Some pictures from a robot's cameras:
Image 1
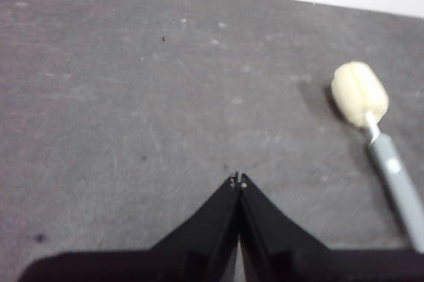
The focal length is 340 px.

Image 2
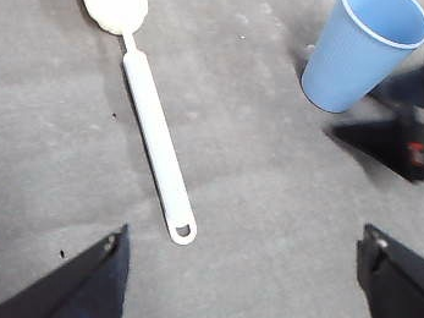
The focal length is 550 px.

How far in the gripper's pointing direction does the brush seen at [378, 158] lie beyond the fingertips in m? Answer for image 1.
0.190

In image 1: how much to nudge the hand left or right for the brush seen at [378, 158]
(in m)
right 0.141

